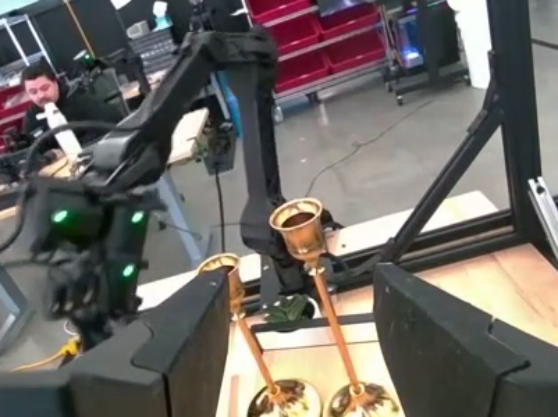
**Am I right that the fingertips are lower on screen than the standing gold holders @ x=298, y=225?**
yes

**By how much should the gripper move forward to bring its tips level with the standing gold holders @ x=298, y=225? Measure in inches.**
5.6 inches

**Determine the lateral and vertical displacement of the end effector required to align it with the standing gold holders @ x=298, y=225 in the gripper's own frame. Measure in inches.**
0.4 inches right; 1.7 inches down

